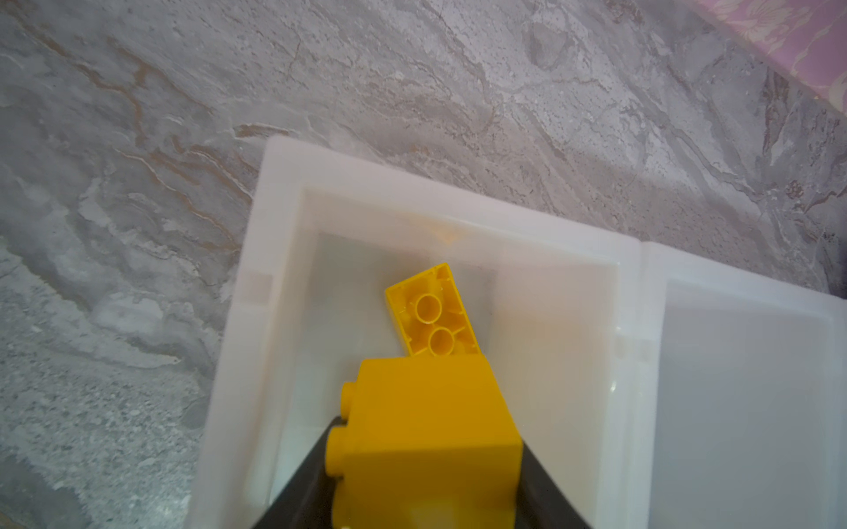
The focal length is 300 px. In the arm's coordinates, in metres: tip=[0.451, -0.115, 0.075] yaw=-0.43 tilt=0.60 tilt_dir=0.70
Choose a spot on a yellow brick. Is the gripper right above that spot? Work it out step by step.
Yellow brick: at (421, 394)
Spot straight below the gripper: (417, 431)
Gap right in the image ≈ -0.005 m
Gap up in the image ≈ 0.018 m
Image right, in the arm's axes = (cos(yaw), sin(yaw)) = (cos(-0.43), sin(-0.43)) = (0.909, -0.417)
Image up, in the arm's axes = (-sin(yaw), cos(yaw)) = (0.417, 0.909)
Move = gap right × image right + gap up × image up = -0.005 × (0.909, -0.417) + 0.018 × (0.417, 0.909) = (0.003, 0.018) m
Goal = tip + move = (0.451, -0.115) + (0.003, 0.018) = (0.454, -0.097) m
Length of the move = √(0.003² + 0.018²) = 0.018 m
Lined up (within 0.02 m)? 0.018 < 0.02, so yes
